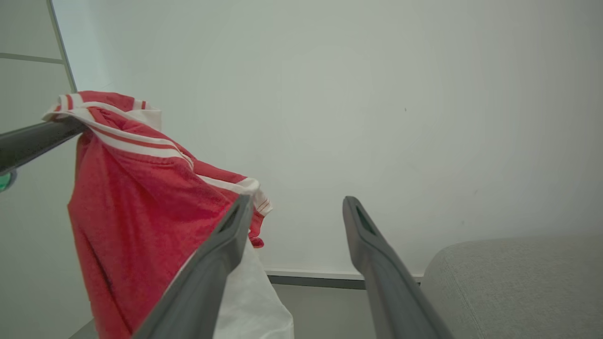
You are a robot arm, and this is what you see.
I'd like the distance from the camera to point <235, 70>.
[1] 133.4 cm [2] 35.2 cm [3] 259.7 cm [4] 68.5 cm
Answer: [4]
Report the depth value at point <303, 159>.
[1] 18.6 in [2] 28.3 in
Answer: [2]
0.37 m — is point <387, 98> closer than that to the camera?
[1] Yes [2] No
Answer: [2]
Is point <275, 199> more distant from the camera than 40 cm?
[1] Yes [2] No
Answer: [1]
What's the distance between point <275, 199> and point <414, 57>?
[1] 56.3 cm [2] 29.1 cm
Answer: [1]
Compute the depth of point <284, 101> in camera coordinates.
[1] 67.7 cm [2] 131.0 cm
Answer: [1]
